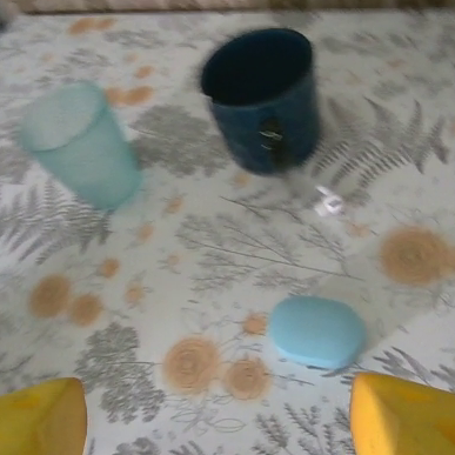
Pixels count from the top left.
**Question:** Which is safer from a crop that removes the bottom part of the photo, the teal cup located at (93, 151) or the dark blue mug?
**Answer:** the dark blue mug

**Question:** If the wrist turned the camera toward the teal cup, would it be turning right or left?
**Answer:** left

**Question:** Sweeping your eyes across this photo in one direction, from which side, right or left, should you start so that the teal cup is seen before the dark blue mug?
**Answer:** left

